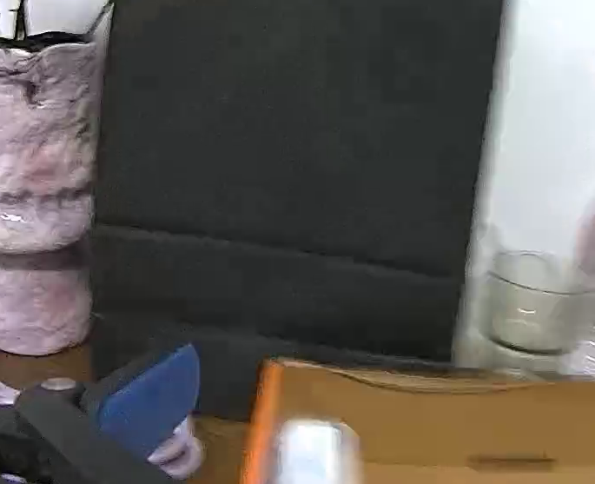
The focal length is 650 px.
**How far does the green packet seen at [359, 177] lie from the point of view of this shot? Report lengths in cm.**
not found

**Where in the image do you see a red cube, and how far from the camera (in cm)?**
no red cube in view

**How do the black paper bag seen at [297, 142] and point [260, 479] compare, which is closer to the camera?**
point [260, 479]

**I need to know if the open cardboard box seen at [497, 438] is closer than 20 centimeters to the camera. Return a boolean.**
false

